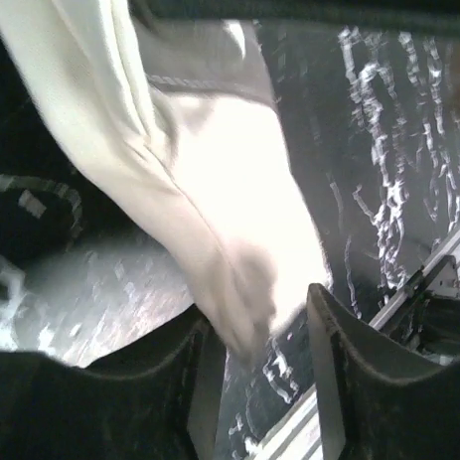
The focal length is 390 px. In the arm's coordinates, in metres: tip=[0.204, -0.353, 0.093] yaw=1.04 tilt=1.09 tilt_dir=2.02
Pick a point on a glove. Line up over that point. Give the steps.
Glove: at (106, 59)
Going straight down, the gripper lands at: (158, 272)
Error right in the image: about -0.057 m
Error up in the image: about 0.073 m
Image right, in the arm's axes = (cos(yaw), sin(yaw)) = (cos(1.04), sin(1.04)) = (0.506, 0.862)
Image up, in the arm's axes = (-sin(yaw), cos(yaw)) = (-0.862, 0.506)
Move = error right * image right + error up * image up = -0.057 * (0.506, 0.862) + 0.073 * (-0.862, 0.506) = (-0.092, -0.012) m
Goal = tip + move = (0.204, -0.353) + (-0.092, -0.012) = (0.112, -0.365) m
Length of the move = sqrt((-0.092)^2 + (-0.012)^2) = 0.093 m
Already lined up (within 0.02 m)? 0.093 >= 0.02, so no
